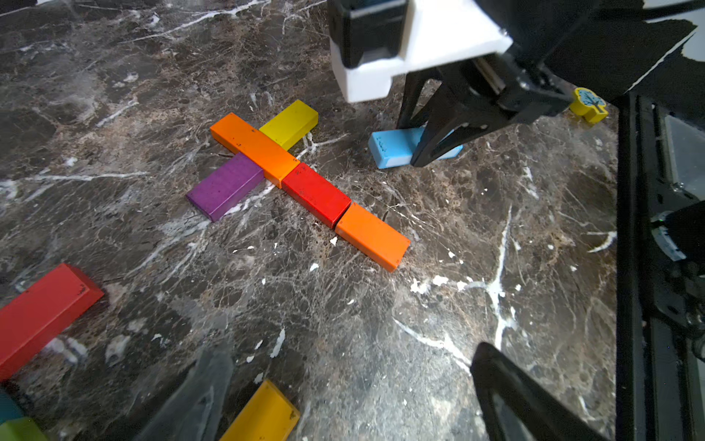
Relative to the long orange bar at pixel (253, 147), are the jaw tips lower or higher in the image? Lower
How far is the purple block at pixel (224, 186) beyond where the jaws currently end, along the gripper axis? 13.6 centimeters
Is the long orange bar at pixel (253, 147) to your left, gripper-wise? Yes
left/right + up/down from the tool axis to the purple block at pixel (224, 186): Left by 10.4 centimeters, then up by 1.2 centimeters
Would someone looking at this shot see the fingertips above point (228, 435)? Yes
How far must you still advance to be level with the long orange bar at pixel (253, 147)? 17.4 centimeters
